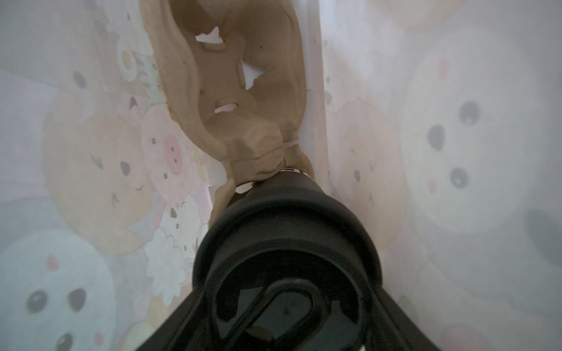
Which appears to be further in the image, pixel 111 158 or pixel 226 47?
pixel 226 47

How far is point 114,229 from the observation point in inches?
3.46

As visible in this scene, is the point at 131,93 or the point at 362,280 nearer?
the point at 362,280

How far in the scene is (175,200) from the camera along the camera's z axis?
135 mm

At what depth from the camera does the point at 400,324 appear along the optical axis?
0.214ft

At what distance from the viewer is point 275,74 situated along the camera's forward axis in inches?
6.16

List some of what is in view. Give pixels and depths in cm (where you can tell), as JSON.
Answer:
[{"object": "takeout coffee", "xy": [285, 243]}, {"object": "brown pulp cup carrier", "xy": [237, 91], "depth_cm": 15.4}]

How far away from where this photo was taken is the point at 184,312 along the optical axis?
0.062m

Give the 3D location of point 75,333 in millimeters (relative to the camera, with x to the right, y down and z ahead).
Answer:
(-74, 53, 68)

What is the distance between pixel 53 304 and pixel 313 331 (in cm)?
8.7

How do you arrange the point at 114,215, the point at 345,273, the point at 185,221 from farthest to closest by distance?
the point at 185,221
the point at 114,215
the point at 345,273

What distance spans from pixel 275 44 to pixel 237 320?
0.161 meters

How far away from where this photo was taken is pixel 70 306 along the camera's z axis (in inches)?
2.68

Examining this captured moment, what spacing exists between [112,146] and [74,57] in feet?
0.113

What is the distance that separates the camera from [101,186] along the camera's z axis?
8.4 centimetres

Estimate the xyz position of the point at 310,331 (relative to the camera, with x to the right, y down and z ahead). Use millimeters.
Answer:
(9, 57, 75)

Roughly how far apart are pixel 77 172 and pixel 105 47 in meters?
0.058

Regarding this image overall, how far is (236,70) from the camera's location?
6.08 inches
